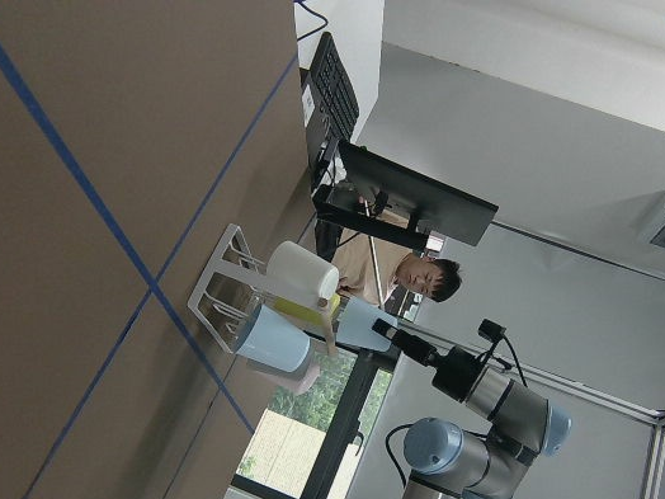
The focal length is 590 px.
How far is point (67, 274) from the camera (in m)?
0.51
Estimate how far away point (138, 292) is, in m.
0.64
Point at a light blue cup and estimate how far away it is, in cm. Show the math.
Position in the image: (270, 342)
Edges: (243, 325), (304, 360)
Size in the image = sqrt((304 - 243)^2 + (360 - 325)^2) = 70 px
Actual size ≈ 9.3 cm
Distance = focal length * actual size / size in the image = 590 * 9.3 / 70 = 78.4 cm
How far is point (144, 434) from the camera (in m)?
0.79
